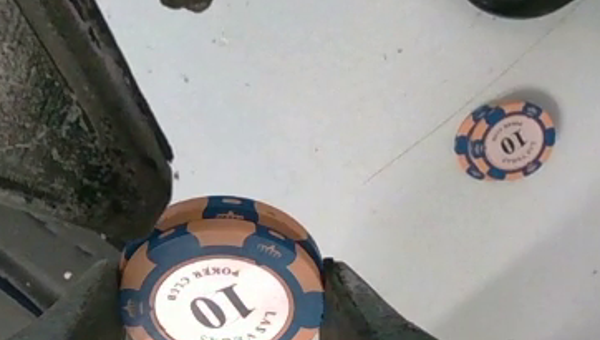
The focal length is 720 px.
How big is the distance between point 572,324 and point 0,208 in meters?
0.314

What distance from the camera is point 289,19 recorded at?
0.323 meters

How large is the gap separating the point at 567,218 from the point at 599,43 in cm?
9.1

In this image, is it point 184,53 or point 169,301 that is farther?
point 184,53

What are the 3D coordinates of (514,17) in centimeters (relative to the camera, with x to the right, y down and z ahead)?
(9.1, -6.6, 32.0)

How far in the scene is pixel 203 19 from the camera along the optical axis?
1.046ft

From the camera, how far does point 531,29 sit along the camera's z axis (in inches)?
13.35

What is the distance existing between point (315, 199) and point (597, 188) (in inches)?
5.62

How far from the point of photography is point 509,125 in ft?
1.148

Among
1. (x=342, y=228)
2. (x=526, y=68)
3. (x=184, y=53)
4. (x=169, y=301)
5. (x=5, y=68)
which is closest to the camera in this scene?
(x=5, y=68)

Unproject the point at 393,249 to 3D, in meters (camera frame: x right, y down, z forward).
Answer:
(0.047, 0.042, 0.378)

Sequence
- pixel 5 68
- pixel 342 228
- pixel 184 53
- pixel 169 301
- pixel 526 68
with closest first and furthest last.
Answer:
1. pixel 5 68
2. pixel 169 301
3. pixel 184 53
4. pixel 526 68
5. pixel 342 228

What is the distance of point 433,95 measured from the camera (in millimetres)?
346

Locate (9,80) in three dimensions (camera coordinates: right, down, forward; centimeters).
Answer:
(-3.5, -1.1, 8.2)

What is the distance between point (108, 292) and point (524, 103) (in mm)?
274

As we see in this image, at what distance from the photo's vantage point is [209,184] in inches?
13.85

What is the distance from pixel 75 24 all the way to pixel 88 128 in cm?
1.5

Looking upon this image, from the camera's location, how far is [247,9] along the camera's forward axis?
12.58 inches

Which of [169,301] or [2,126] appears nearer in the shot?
[2,126]

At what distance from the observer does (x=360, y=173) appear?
358 mm

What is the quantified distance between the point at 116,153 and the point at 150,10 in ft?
0.783

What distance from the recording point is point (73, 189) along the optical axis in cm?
9.4

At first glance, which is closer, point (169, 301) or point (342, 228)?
point (169, 301)
